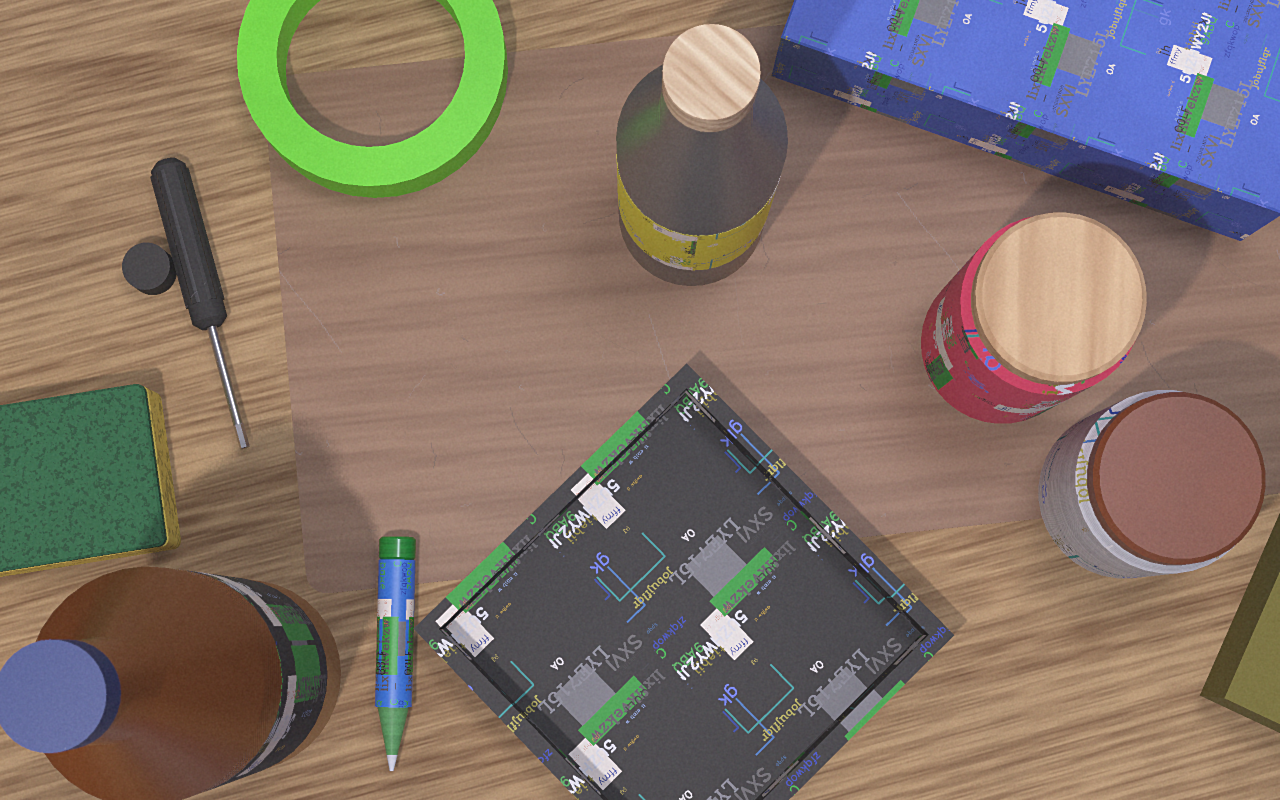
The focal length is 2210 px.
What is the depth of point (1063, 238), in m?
0.77
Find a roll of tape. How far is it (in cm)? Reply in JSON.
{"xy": [376, 163], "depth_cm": 88.5}
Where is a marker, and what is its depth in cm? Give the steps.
Position in the image: (395, 638)
Edges: (391, 770), (397, 536)
Apparent span = √((397 − 391)² + (770 − 536)²) = 234 px
Physical span ≈ 9.3 cm
Depth = focal length × physical span / apparent span = 2210 × 9.3 / 234 = 87.8 cm
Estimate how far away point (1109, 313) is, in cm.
76.7
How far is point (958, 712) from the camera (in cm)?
88.7
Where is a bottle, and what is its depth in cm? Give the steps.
Position in the image: (699, 158)
Edges: (616, 155), (786, 155)
Apparent span = 786 − 616 = 170 px
Physical span ≈ 5.9 cm
Depth = focal length × physical span / apparent span = 2210 × 5.9 / 170 = 76.7 cm
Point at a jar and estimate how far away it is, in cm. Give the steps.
Position in the image: (1034, 318)
Edges: (989, 238), (1074, 395)
Apparent span = √((1074 − 989)² + (395 − 238)²) = 179 px
Physical span ≈ 6.5 cm
Depth = focal length × physical span / apparent span = 2210 × 6.5 / 179 = 80.3 cm
